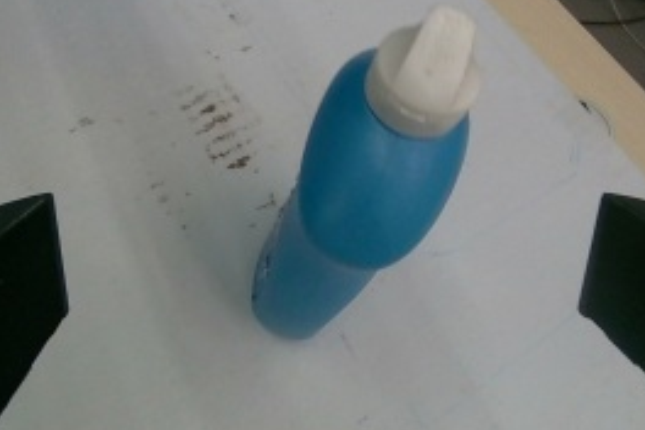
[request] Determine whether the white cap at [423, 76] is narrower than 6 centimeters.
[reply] yes
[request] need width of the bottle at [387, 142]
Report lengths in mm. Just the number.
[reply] 48
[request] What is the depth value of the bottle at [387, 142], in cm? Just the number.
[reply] 16.0
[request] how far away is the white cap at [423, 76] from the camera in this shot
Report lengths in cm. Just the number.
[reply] 14.8
